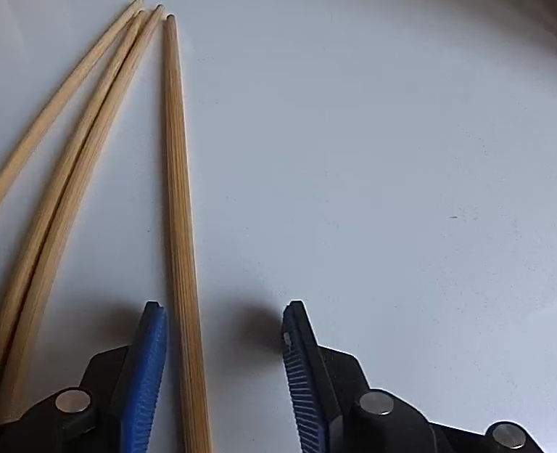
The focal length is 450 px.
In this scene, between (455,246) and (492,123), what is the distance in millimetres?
70

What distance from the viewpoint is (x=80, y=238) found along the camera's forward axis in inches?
5.50

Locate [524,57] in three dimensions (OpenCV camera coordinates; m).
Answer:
(0.139, -0.090, 0.207)

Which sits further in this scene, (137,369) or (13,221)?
(13,221)

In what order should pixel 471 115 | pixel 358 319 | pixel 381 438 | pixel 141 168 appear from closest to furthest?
pixel 381 438 → pixel 358 319 → pixel 141 168 → pixel 471 115

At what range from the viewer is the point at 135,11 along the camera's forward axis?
7.83 inches

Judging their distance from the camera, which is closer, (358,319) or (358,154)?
(358,319)

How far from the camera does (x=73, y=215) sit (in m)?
0.141

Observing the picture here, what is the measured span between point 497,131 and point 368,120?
6.1cm

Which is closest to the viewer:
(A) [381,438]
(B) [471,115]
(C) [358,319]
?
(A) [381,438]

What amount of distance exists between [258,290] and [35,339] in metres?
0.072

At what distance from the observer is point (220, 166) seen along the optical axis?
0.157 m

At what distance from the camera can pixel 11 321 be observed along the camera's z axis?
12.0 cm

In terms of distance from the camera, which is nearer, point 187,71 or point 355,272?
point 355,272

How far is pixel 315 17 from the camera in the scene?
0.205 meters

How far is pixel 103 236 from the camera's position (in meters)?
0.141

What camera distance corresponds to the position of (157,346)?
10.4 cm

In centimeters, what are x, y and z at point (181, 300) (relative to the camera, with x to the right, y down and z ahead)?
(-2.9, 2.2, 13.1)

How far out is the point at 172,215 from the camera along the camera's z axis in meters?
0.144

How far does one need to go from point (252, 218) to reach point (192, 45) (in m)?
0.095

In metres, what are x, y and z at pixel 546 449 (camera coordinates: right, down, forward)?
(0.091, 0.073, 0.115)

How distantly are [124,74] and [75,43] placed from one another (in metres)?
0.045

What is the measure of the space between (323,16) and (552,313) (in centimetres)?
17.0
